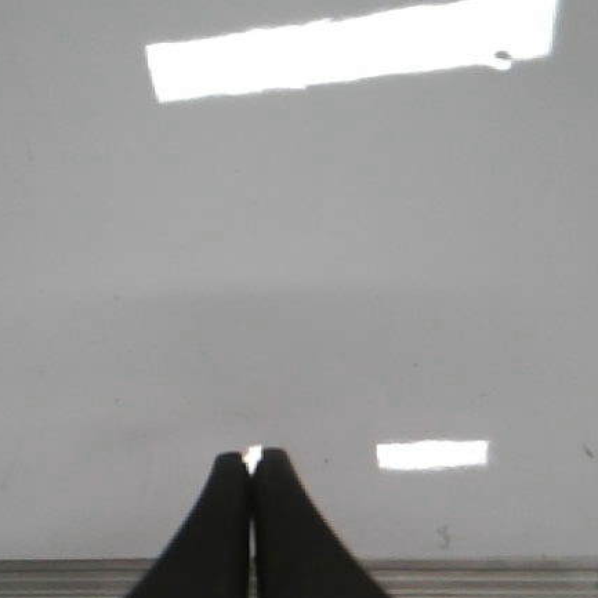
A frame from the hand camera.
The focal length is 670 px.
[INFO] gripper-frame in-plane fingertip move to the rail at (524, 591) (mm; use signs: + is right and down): +64, +47
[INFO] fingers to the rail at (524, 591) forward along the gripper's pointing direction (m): 0.029
